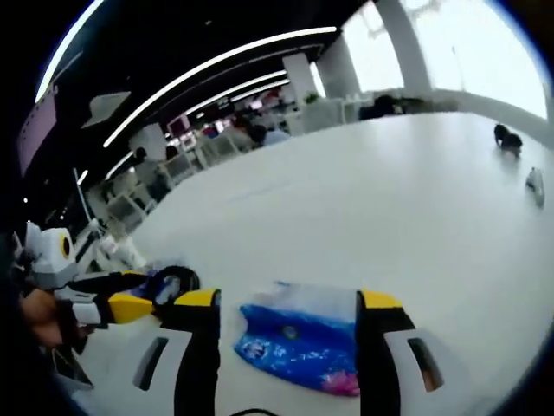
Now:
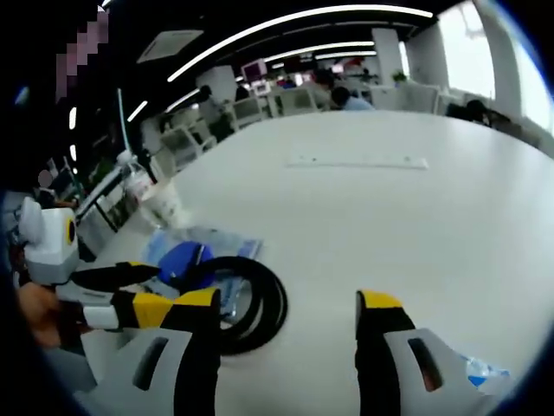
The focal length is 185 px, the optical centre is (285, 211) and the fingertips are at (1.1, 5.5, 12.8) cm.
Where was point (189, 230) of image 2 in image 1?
[148, 266]
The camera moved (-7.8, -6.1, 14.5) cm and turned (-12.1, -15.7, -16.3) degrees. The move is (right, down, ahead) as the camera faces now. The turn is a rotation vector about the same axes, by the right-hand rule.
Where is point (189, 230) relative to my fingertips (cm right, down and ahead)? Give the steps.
Same point in image 1: (148, 266)
Lens distortion: too large to triangulate
Estimated depth ≈ 26.2 cm
Right of the camera ≈ -15.2 cm
Down from the camera ≈ 3.1 cm
Offset = (right, down, depth) − fingertips = (-15.2, 3.1, 26.2) − (1.1, 5.5, 12.8) = (-16.3, -2.4, 13.4) cm
Between the fingers? no
